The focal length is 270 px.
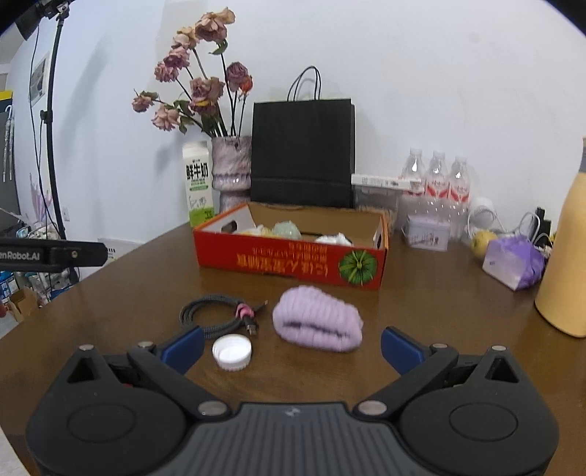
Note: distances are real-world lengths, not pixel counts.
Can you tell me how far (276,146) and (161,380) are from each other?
647 millimetres

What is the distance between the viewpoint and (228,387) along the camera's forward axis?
24.2 cm

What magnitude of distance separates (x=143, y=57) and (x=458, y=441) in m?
1.233

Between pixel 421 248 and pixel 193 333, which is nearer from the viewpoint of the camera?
pixel 193 333

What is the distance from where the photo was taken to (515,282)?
1.275ft

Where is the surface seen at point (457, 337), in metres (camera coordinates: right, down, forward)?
(0.214, 0.095, 0.300)

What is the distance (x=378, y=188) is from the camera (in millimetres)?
569

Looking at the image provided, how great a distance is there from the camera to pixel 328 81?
61.1 centimetres

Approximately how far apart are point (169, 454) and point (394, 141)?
2.451ft

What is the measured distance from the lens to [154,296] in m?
0.391

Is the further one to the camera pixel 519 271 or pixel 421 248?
pixel 421 248

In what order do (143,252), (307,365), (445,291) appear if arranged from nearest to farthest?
1. (307,365)
2. (445,291)
3. (143,252)

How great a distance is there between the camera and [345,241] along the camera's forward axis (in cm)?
46.0

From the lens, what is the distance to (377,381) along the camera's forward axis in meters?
0.248

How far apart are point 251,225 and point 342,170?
0.836 feet

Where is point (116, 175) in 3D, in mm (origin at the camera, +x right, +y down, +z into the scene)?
(-773, -387, 960)

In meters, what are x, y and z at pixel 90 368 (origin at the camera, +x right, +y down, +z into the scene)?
(-0.067, 0.034, 0.066)

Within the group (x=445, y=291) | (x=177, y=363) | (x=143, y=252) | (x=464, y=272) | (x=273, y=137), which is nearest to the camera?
(x=177, y=363)

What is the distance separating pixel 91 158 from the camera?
97.7cm

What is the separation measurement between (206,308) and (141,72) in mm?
998

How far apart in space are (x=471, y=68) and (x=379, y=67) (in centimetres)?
26.3

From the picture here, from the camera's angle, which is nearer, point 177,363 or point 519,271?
point 177,363

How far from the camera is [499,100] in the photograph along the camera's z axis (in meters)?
0.471
